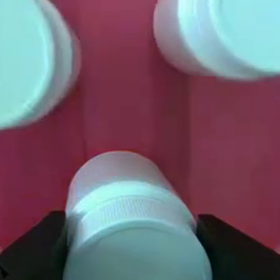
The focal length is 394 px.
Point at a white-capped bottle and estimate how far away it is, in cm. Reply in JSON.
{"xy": [130, 265], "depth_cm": 9.4}
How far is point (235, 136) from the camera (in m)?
0.159
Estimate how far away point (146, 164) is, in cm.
14.9
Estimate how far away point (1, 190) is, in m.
0.166
